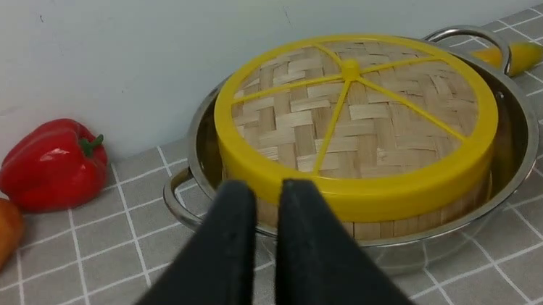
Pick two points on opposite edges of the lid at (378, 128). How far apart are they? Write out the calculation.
Actual size ≈ 20.7 cm
Edge pixels: (216, 128), (496, 128)
Size in the image = 496 − 216 = 280 px
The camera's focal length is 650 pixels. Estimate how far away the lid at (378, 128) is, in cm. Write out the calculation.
Distance = focal length × actual size / size in the image = 650 × 20.7 / 280 = 48.1 cm
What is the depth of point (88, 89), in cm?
61.4
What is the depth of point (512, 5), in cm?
80.0
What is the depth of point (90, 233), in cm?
56.4
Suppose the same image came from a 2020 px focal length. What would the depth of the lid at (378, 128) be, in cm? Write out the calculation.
Distance = focal length × actual size / size in the image = 2020 × 20.7 / 280 = 149.3 cm
